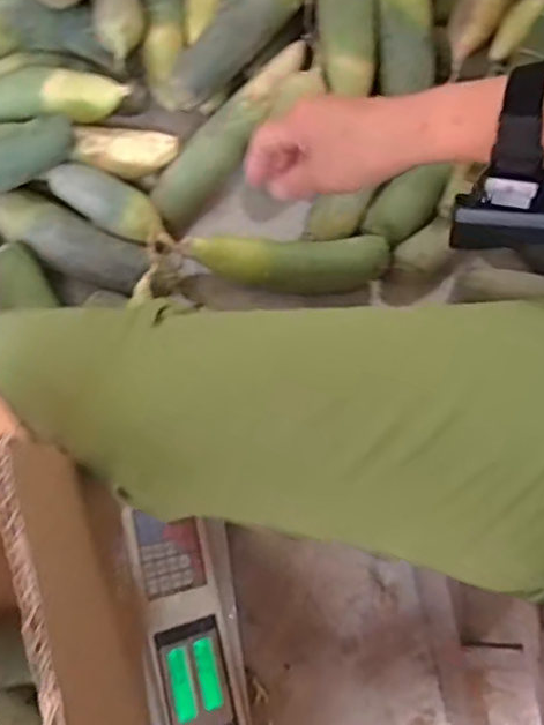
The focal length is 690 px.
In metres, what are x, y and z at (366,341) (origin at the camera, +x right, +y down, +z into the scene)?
(0.051, -0.012, 0.392)

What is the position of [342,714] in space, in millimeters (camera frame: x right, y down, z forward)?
(63, 334, 668)

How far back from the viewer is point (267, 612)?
669mm

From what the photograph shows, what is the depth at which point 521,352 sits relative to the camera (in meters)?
0.394

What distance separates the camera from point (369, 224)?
0.754 metres

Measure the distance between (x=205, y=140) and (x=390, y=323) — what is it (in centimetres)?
43.1

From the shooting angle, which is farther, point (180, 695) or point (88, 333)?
point (180, 695)

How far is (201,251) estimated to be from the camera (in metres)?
0.728

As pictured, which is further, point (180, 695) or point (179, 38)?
point (179, 38)

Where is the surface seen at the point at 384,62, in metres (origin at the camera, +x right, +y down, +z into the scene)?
(0.113, -0.313, 0.728)

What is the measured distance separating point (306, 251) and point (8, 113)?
0.369m

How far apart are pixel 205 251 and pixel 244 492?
0.423 m

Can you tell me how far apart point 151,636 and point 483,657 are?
0.999 ft

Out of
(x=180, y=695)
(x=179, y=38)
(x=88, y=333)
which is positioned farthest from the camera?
(x=179, y=38)

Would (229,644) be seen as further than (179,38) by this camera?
No

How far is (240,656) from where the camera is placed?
64.7cm

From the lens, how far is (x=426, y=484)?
1.215 feet

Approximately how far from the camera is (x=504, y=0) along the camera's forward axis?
717mm

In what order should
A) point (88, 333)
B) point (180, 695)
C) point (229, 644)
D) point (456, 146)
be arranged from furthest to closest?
point (229, 644) > point (180, 695) > point (456, 146) > point (88, 333)

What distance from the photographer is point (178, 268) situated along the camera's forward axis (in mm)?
742

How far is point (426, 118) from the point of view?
1.357 ft

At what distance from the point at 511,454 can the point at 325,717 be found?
418 mm

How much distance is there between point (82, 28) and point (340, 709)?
768mm
